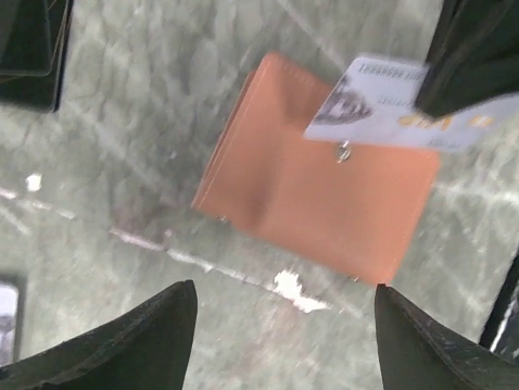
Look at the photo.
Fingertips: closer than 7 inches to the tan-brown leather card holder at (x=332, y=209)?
yep
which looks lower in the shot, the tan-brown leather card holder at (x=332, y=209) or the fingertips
the fingertips
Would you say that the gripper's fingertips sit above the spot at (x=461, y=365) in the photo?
yep
